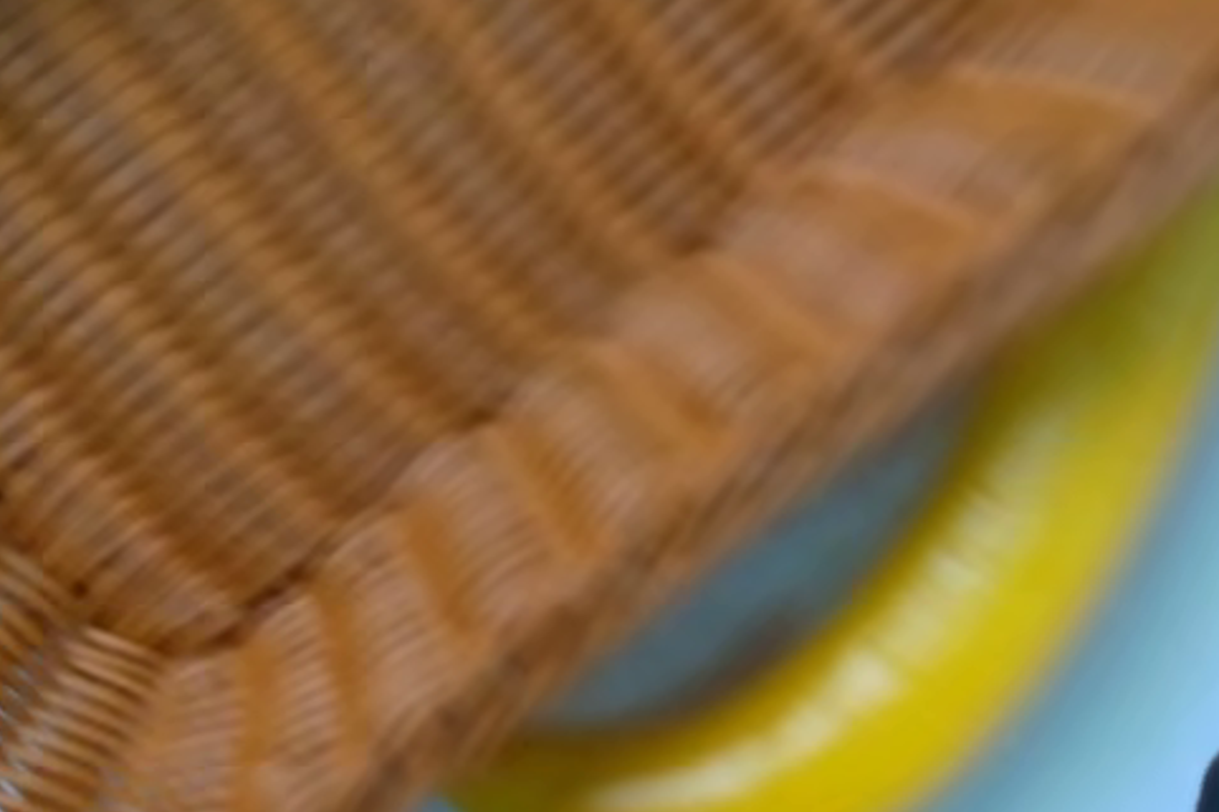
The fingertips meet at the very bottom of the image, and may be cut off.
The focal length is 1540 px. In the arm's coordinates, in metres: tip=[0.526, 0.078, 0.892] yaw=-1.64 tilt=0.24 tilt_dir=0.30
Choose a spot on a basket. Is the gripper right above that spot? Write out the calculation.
Basket: at (555, 454)
Going straight down, the gripper lands at: (586, 534)
Offset right in the picture ≈ -0.006 m
Offset up in the picture ≈ 0.002 m
Picture right, in the arm's axes = (cos(yaw), sin(yaw)) = (cos(-1.64), sin(-1.64)) = (-0.069, -0.998)
Picture up, in the arm's axes = (-sin(yaw), cos(yaw)) = (0.998, -0.069)
Move = offset right · picture right + offset up · picture up = -0.006 · (-0.069, -0.998) + 0.002 · (0.998, -0.069) = (0.002, 0.006) m
Goal = tip + move = (0.526, 0.078) + (0.002, 0.006) = (0.528, 0.084) m
Distance to move = √(0.002² + 0.006²) = 0.006 m
Lined up (within 0.02 m)? 0.006 < 0.02, so yes
